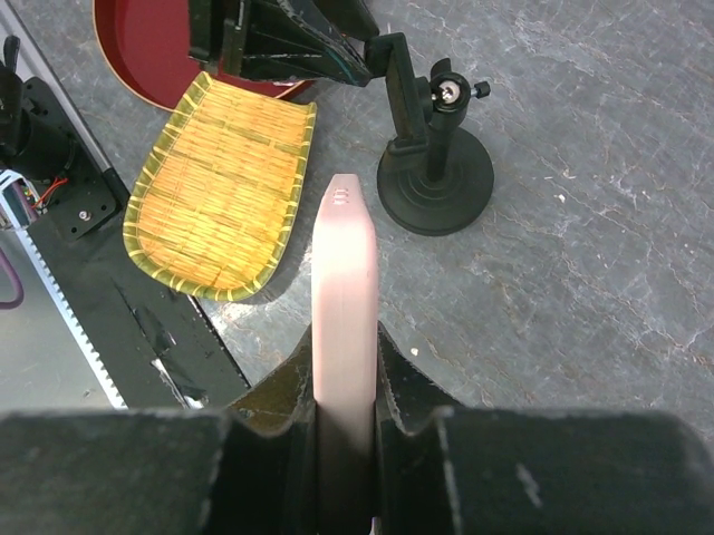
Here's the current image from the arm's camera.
(1) How far is the point at (579, 66) from where the picture was taken?
Solution: ~43.1 cm
(2) Let me know the depth of the point at (615, 195).
Solution: ~41.1 cm
(3) Camera-to-point at (404, 51) range?
Solution: ~25.1 cm
(4) I need to know if the woven tray seen at (223, 184) is closer than 74 cm to the camera. Write 1 for yes and 0 for no.
Solution: 1
